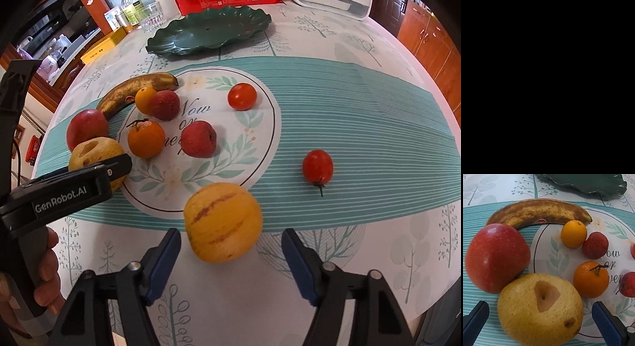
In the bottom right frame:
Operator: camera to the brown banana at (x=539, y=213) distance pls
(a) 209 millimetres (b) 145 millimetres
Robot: (b) 145 millimetres
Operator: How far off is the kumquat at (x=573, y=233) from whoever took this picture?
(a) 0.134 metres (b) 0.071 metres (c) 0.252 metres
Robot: (a) 0.134 metres
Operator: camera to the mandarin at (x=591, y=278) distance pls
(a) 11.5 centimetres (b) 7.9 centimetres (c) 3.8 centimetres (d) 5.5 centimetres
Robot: (a) 11.5 centimetres
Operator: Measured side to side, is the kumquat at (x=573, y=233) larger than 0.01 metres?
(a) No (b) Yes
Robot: (b) Yes
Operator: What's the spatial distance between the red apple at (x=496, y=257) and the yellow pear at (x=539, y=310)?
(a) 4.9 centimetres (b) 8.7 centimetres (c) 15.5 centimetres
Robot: (a) 4.9 centimetres
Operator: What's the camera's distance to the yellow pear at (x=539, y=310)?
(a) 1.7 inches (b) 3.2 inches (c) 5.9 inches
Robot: (b) 3.2 inches
